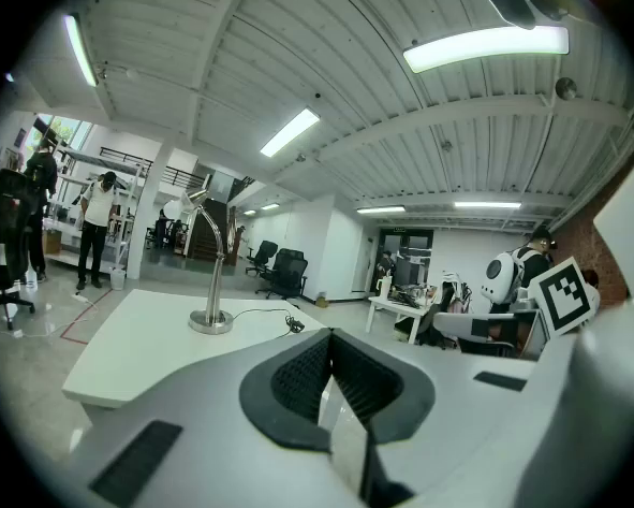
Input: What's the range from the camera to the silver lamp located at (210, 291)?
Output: About 48.1 cm.
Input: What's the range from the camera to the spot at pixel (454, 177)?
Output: About 213.3 cm.
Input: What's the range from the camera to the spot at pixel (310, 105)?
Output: About 161.3 cm.
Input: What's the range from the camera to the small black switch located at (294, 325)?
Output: About 60.1 cm.
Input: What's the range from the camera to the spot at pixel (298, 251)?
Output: About 319.4 cm.
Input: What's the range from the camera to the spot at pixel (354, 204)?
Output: About 436.4 cm.
